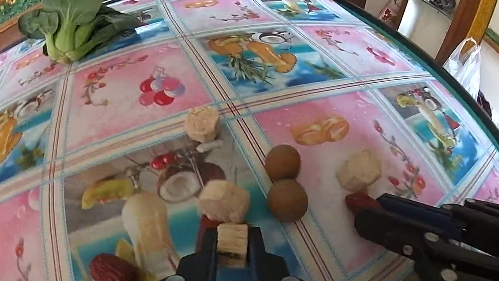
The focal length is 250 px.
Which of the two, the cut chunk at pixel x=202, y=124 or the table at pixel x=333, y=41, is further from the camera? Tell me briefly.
The table, I'd say.

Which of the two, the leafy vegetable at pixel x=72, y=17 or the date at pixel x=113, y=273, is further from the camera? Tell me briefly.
The leafy vegetable, I'd say.

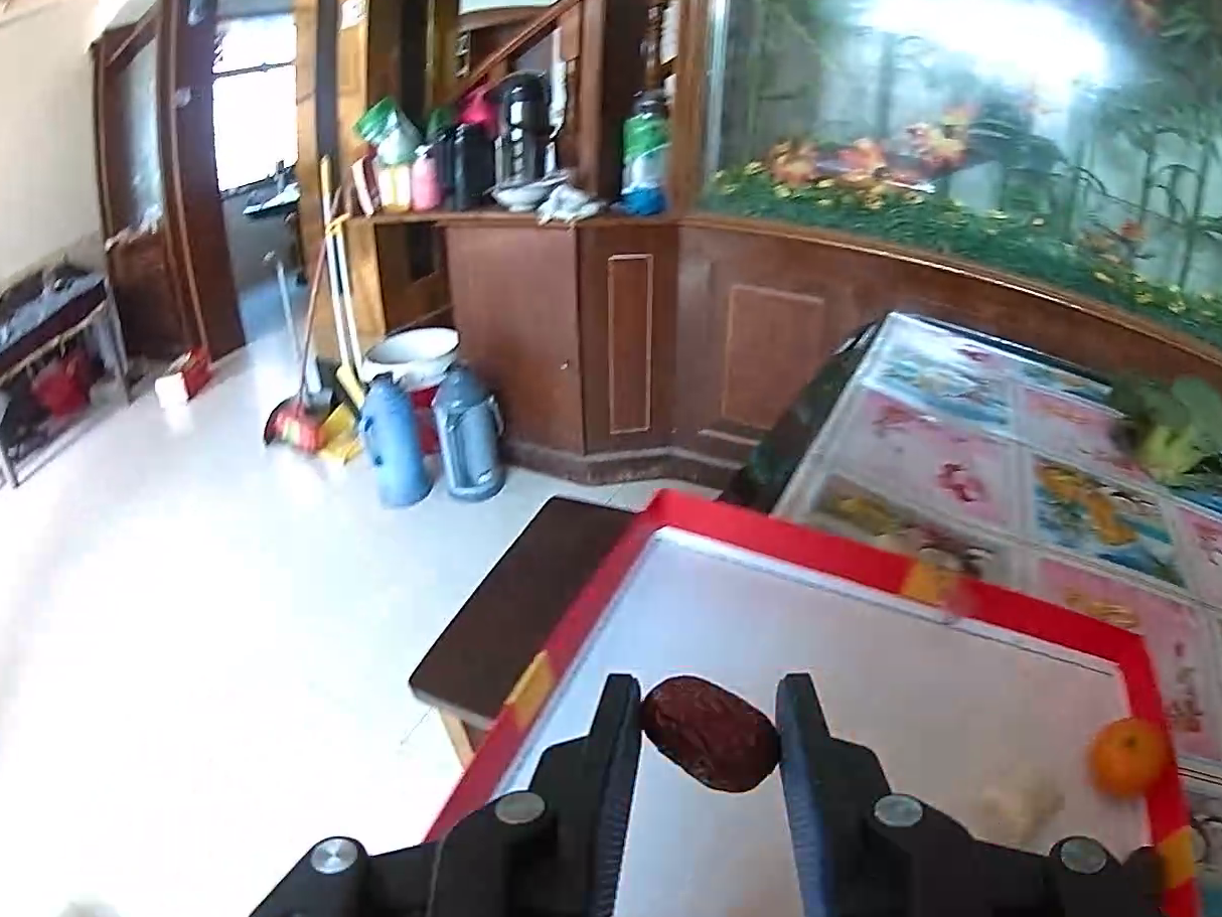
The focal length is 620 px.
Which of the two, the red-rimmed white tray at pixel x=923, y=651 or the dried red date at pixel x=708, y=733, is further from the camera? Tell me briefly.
The red-rimmed white tray, I'd say.

